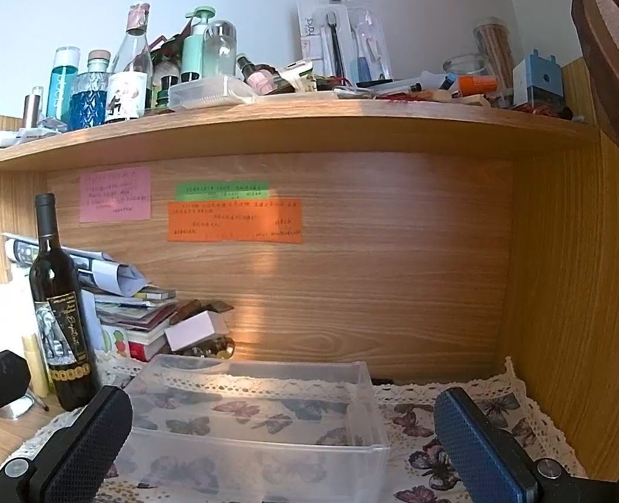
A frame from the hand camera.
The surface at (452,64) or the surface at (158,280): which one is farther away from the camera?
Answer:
the surface at (158,280)
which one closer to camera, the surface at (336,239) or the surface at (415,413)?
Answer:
the surface at (415,413)
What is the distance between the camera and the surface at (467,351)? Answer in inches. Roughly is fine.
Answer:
20 inches
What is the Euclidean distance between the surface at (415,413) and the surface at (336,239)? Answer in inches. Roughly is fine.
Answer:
10 inches
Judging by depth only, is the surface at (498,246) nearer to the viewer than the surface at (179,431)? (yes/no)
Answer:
no
